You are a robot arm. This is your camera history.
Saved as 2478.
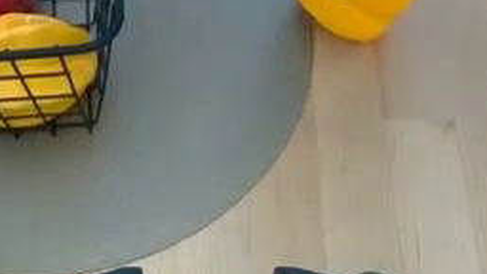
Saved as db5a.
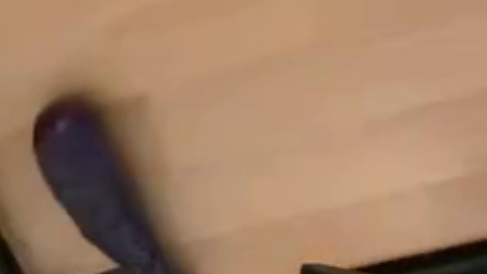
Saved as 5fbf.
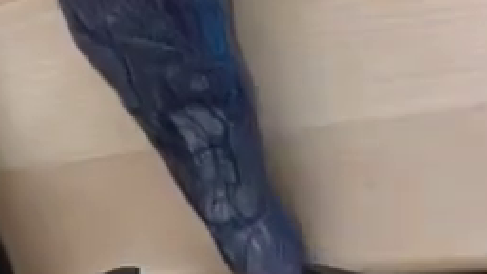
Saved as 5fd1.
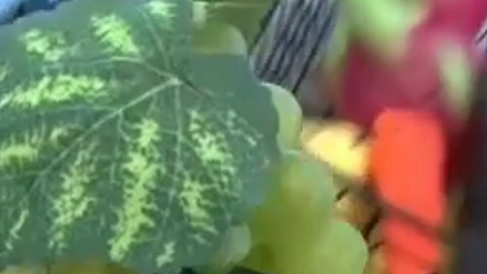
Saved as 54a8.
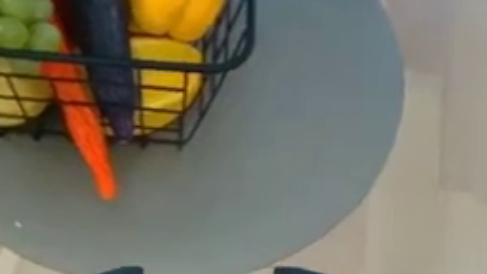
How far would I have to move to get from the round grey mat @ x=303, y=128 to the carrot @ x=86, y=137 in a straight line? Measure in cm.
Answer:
16.7
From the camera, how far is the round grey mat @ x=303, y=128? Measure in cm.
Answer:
47.2
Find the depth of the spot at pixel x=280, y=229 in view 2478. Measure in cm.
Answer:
40.5
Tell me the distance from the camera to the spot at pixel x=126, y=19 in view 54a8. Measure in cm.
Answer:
38.2
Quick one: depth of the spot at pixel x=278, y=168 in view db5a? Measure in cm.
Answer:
34.7
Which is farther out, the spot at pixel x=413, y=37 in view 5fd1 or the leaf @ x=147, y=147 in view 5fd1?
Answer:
spot at pixel x=413, y=37 in view 5fd1
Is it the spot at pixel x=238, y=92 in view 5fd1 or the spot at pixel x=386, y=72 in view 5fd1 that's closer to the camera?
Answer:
spot at pixel x=238, y=92 in view 5fd1
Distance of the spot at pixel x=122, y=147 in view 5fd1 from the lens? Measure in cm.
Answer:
9.9
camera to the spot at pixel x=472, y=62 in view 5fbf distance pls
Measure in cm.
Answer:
15.9
